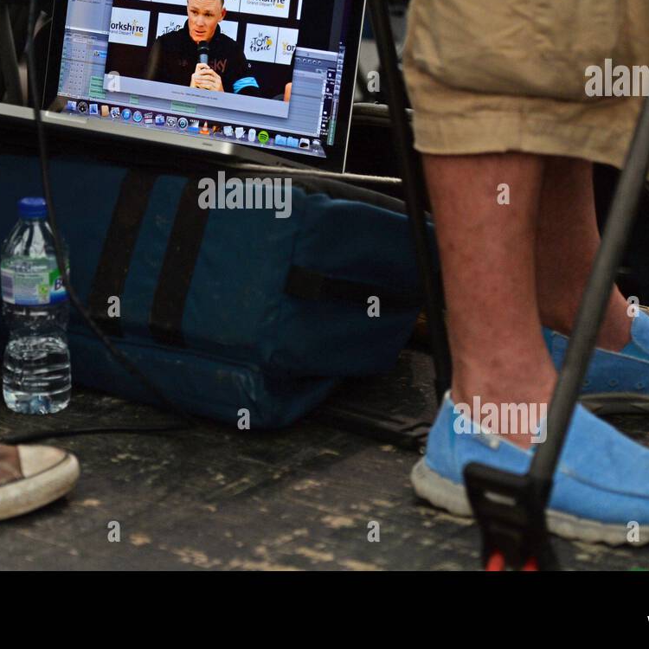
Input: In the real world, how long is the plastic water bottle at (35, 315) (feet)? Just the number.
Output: 0.7
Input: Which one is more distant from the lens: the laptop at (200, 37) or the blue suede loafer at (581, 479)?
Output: laptop
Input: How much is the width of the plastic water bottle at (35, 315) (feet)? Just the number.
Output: 0.2
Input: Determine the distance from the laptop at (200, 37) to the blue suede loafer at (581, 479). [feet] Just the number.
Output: 2.2
